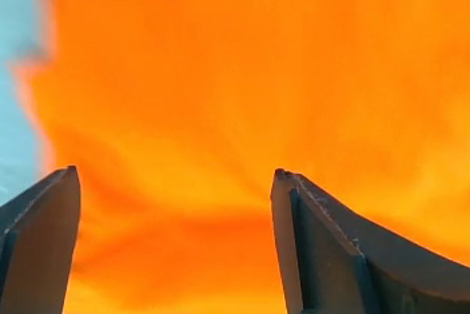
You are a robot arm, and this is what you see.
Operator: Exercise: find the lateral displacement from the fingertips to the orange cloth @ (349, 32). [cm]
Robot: Probably 7.1 cm to the right.
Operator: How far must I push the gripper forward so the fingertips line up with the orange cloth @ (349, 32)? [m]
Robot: 0.086 m in the pointing direction.
